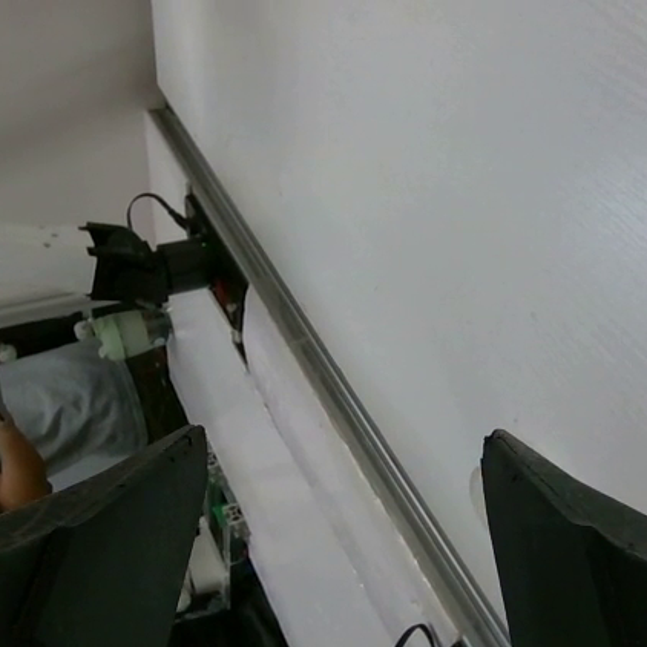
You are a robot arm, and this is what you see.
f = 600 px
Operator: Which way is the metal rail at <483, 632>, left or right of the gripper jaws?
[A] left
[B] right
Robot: B
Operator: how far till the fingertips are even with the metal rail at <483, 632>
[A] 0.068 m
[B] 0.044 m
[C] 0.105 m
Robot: B
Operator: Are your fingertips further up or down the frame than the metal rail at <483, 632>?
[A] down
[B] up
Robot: B
